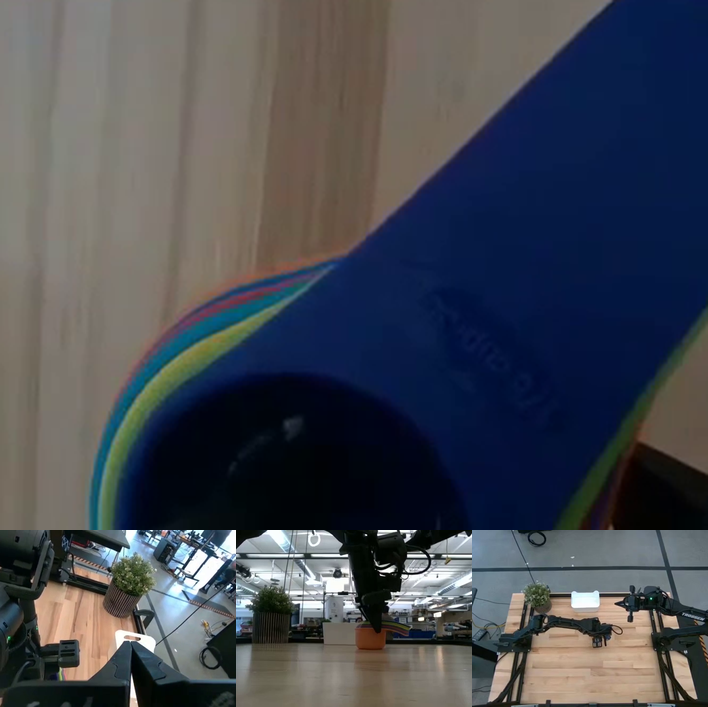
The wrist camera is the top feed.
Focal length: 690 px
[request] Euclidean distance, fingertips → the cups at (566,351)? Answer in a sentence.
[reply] The gap from the gripper tips to the cups at (566,351) is around 36 millimeters.
